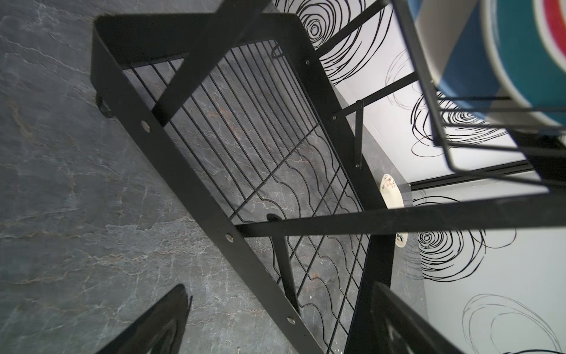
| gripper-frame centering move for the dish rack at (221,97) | 7.1cm left, 6.3cm up |
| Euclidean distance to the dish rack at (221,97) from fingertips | 22.4cm |
